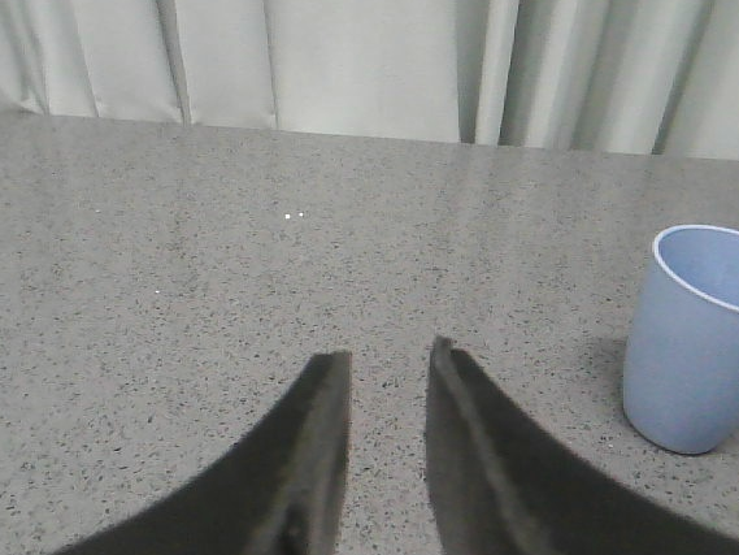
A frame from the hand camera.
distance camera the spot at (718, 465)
Estimated at 340 mm.
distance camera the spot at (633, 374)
Estimated at 342 mm.
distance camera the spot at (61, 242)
Estimated at 472 mm.
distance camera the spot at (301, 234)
Estimated at 502 mm.
